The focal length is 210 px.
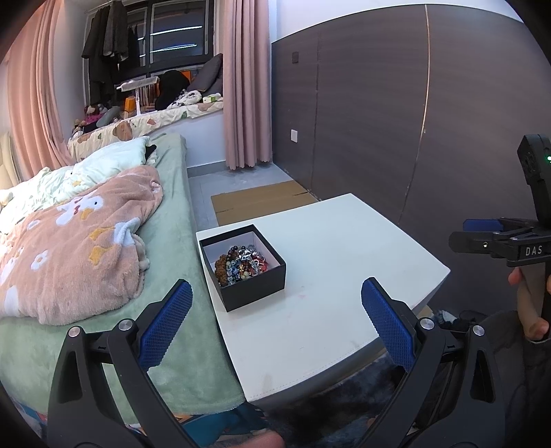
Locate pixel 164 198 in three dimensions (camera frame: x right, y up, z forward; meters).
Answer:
(-0.353, 0.072, 0.609)

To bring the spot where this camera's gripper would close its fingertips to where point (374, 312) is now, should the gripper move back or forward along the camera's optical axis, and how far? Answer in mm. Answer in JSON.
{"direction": "back", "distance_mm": 40}

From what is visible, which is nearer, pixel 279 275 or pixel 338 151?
pixel 279 275

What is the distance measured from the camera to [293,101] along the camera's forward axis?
1.413m

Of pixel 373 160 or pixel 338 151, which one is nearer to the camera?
pixel 373 160

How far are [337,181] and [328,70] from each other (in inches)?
26.97

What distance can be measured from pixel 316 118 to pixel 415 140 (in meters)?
0.718

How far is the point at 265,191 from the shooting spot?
1.574 m

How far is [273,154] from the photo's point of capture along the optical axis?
6.583ft

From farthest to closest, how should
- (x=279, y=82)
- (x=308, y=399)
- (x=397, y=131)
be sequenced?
(x=279, y=82), (x=397, y=131), (x=308, y=399)

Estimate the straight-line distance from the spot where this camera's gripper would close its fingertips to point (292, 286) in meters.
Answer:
0.231

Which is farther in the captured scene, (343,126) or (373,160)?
(343,126)

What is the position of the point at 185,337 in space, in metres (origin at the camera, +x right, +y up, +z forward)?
(-0.134, -0.173, 0.262)

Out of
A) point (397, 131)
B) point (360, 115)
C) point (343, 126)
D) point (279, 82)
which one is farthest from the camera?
point (279, 82)

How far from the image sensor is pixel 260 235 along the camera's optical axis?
367 millimetres

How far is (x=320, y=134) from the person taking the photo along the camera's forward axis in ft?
4.050

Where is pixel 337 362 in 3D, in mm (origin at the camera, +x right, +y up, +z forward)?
(83, -189, 231)

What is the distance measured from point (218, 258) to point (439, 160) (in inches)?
31.12

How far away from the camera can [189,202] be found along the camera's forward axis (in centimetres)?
68.0

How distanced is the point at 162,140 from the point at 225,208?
67.6 cm

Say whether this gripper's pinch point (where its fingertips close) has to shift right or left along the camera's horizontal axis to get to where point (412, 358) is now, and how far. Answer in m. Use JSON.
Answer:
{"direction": "right", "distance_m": 0.050}

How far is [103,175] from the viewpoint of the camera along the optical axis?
2.125 feet

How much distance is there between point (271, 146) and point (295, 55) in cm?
89.9

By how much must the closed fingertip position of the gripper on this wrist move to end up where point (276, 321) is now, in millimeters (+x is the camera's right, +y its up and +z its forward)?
(1, -114, 160)

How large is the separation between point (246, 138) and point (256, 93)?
40.9 cm

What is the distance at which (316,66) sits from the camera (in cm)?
104.3

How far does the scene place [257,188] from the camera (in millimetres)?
1623
